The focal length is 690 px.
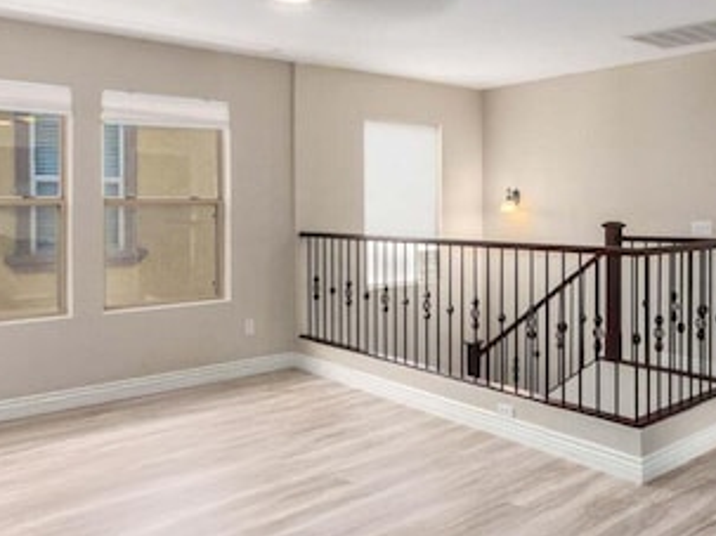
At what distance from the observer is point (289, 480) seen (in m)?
3.59

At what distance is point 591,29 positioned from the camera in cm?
433

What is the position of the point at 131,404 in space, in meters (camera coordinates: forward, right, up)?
(4.99, -1.49, -0.89)

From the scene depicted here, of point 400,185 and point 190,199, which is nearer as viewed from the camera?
point 190,199

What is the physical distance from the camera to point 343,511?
3219 mm

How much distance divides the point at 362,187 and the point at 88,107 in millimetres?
2295

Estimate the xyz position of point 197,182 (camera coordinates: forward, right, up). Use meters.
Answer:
(5.44, -1.20, 0.68)

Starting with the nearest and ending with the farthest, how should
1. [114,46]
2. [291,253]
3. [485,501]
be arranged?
[485,501]
[114,46]
[291,253]

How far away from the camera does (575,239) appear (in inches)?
240

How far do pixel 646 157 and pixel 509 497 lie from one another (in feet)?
11.1

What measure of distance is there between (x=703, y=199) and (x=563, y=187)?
138 cm

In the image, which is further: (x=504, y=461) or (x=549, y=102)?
(x=549, y=102)

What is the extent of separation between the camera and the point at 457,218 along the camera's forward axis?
22.5 feet

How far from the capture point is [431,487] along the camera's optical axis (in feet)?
11.2

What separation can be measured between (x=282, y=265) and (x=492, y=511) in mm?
3115

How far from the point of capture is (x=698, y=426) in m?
3.65

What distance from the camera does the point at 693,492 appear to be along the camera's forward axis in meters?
3.19

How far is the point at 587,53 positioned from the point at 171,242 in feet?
11.5

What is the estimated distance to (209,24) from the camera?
452 centimetres

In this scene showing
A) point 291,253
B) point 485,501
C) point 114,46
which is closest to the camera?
point 485,501

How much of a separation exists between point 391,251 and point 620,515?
365cm

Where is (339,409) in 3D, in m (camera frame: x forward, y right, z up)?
(4.70, -0.09, -0.91)

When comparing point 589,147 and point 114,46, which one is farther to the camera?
point 589,147
